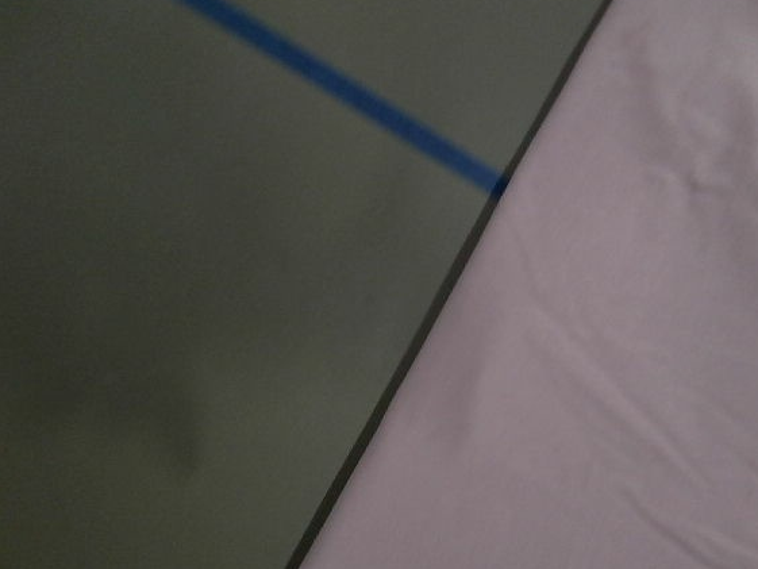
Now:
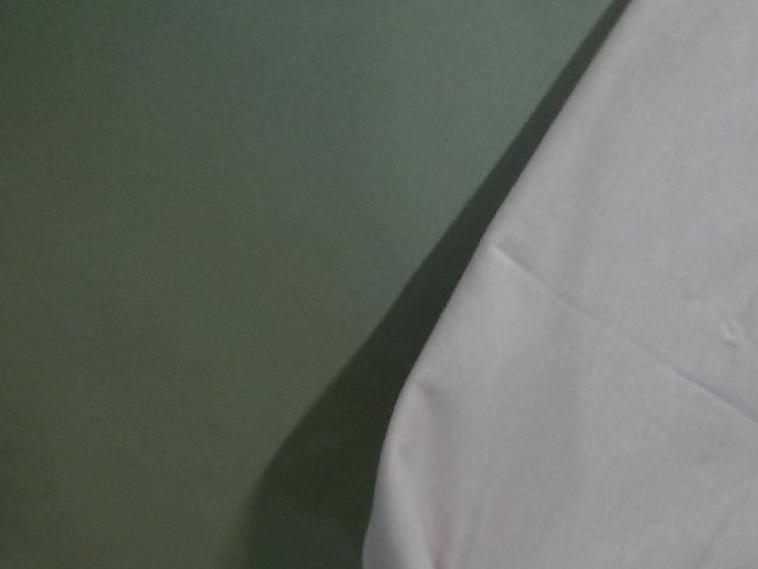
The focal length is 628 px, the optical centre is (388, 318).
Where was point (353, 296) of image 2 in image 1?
out of view
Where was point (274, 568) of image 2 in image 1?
out of view
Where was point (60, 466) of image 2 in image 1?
out of view
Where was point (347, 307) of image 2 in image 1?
out of view
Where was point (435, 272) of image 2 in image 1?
out of view
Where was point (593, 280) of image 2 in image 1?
out of view
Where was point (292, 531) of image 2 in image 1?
out of view
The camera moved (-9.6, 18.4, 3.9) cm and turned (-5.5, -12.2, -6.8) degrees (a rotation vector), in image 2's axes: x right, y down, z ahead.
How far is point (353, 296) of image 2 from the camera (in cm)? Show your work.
Same point in image 1: out of view, so can't triangulate
Depth by eye ~ 18.9 cm
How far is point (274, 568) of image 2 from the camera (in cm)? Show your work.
Same point in image 1: out of view, so can't triangulate
Depth by eye ~ 18.8 cm
